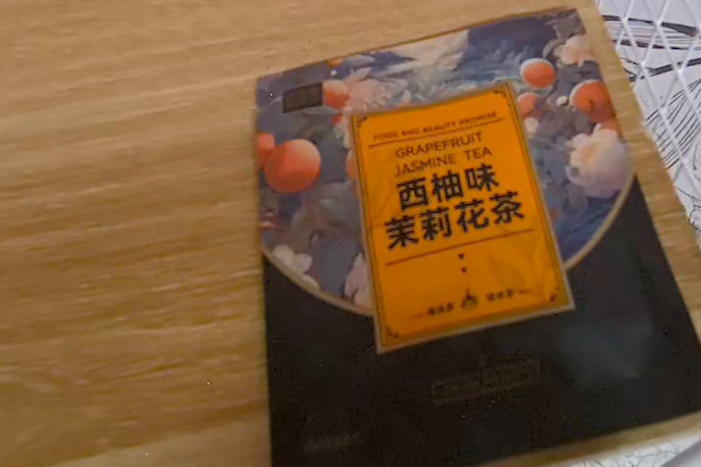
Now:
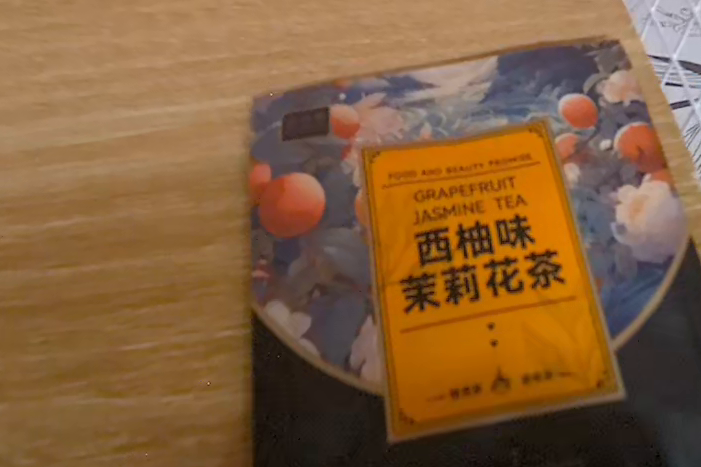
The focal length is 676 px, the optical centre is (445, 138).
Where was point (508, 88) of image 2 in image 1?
[477, 57]
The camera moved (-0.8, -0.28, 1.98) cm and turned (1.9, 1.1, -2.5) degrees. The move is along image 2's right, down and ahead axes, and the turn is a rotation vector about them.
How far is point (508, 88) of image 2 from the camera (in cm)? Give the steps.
Match in image 1: (477, 57)
Lens distortion: small
Without the rotation = (477, 57) rotated by (-1.9, -1.1, 2.5) degrees = (467, 81)
Parallax in x = 467 − 508 = -41 px
Pixels from centre = 467 − 445 = 22 px
Depth = (focal length × move right − pixels from centre × move ahead) / parallax = (676 × (-0.8) − 22 × 1.98) / (-41) = (-540.8 − 43.56) / (-41) = -584.36 / (-41) = 14.3 cm
